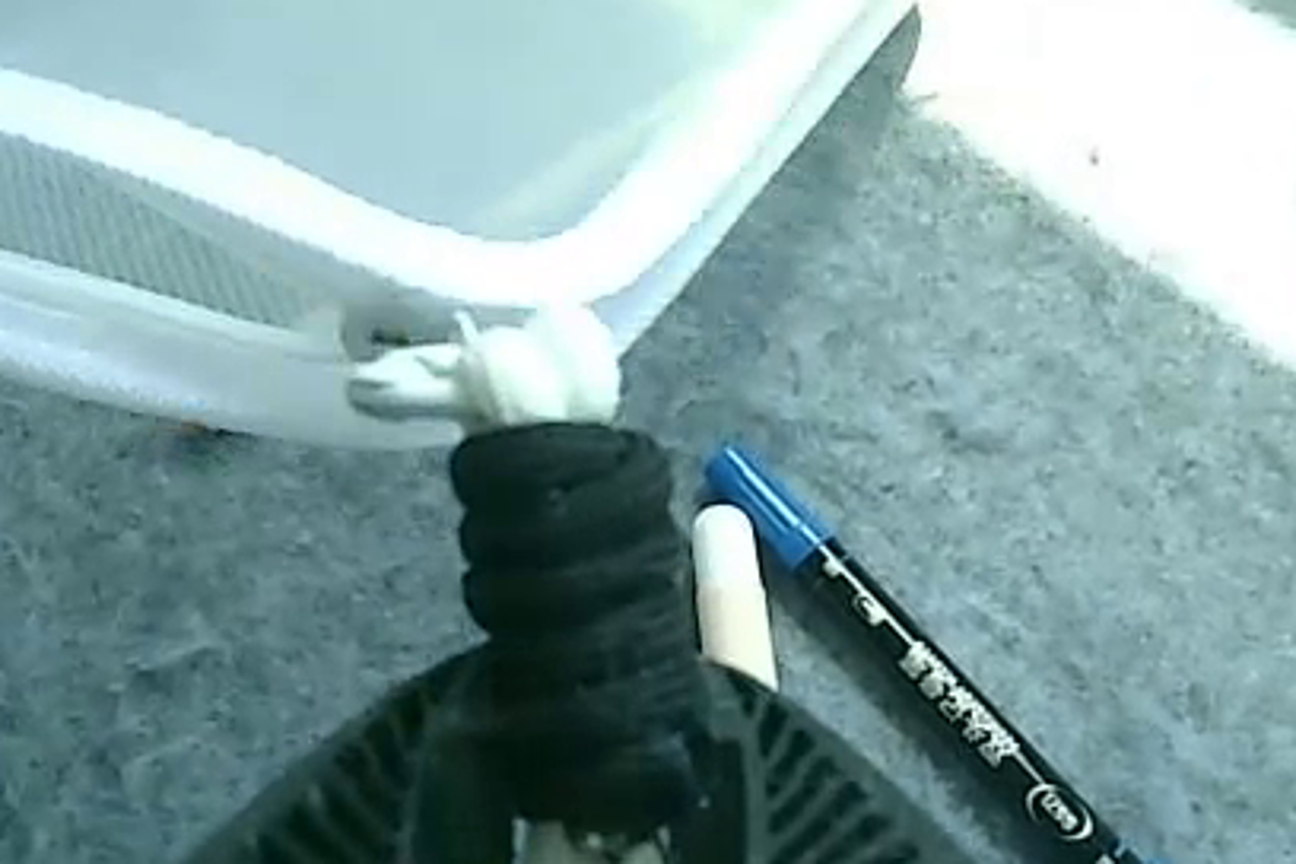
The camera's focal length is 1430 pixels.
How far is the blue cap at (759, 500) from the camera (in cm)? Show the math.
Actual size ≈ 2.5 cm
Endpoints: (713, 455), (812, 553)
Apparent size = √((812 − 713)² + (553 − 455)²) = 139 px
Depth = focal length × actual size / apparent size = 1430 × 2.5 / 139 = 25.7 cm
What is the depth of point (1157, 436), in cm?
27.4
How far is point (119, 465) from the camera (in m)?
0.258
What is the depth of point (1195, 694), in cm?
25.2
